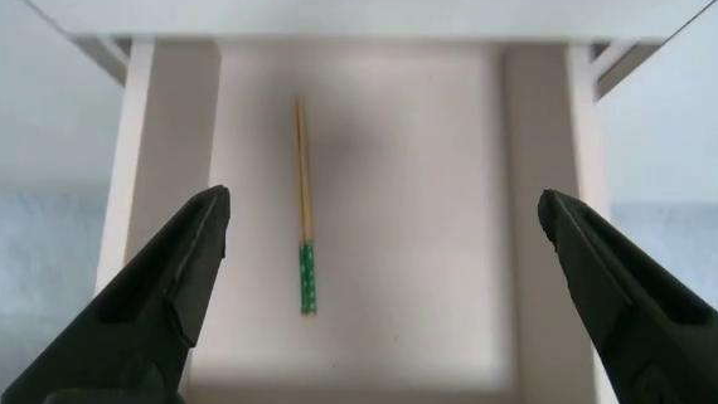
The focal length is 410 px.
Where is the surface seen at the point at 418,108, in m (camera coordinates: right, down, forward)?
(0.063, -0.099, 0.443)

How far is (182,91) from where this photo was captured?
35.9cm

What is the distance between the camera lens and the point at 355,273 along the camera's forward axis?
416 millimetres

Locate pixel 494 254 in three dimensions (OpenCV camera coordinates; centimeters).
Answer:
(13.4, 5.3, 41.2)

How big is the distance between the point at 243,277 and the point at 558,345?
290 millimetres

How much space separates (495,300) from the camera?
1.325 ft

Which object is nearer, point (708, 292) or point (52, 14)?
point (52, 14)

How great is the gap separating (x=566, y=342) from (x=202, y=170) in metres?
0.353

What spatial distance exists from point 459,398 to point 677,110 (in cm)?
32.3

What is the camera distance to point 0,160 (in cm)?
53.5

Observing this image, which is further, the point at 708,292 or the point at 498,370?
the point at 708,292

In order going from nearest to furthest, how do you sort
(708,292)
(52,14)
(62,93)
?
1. (52,14)
2. (62,93)
3. (708,292)

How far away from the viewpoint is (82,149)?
48.6 cm

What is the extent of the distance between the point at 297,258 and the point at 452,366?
7.24 inches

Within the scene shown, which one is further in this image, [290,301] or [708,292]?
[708,292]

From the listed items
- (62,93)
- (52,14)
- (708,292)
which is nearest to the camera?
(52,14)

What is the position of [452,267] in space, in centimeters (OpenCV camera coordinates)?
(9.3, 6.5, 41.2)

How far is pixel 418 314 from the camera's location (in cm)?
40.6

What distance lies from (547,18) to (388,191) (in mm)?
221

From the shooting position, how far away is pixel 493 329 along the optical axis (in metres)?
0.399

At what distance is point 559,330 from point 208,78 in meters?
0.387

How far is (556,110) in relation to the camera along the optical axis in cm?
32.4

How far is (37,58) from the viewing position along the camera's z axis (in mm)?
303
